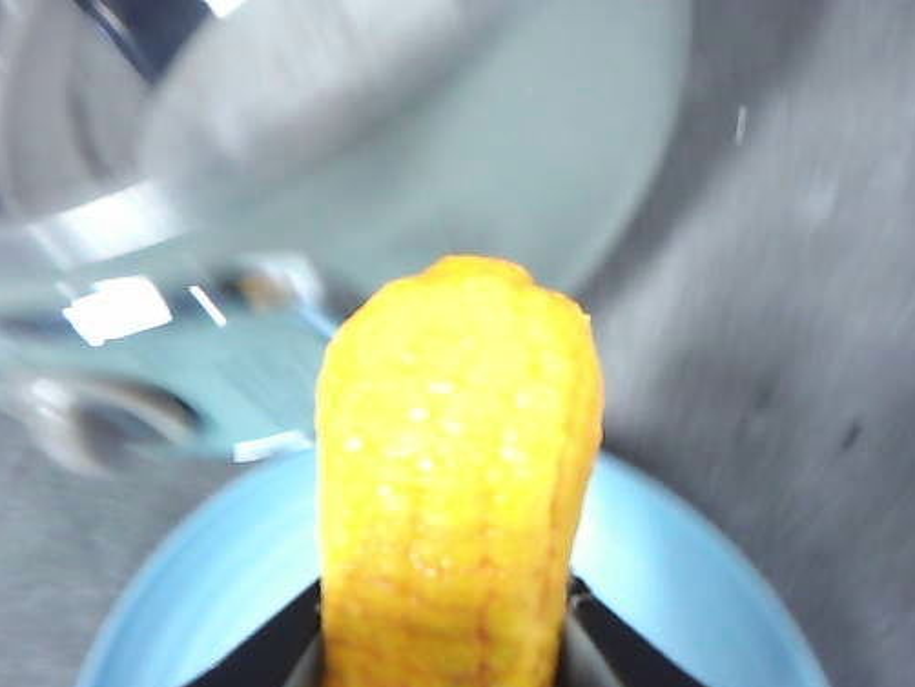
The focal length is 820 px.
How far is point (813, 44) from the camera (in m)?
0.26
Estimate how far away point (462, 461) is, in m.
0.09
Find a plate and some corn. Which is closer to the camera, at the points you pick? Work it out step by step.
Plate: pixel (195, 604), depth ≈ 24.3 cm
Corn: pixel (458, 549), depth ≈ 9.3 cm
Compare the depths: 9.3 < 24.3
Answer: corn
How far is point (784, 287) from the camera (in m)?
0.24
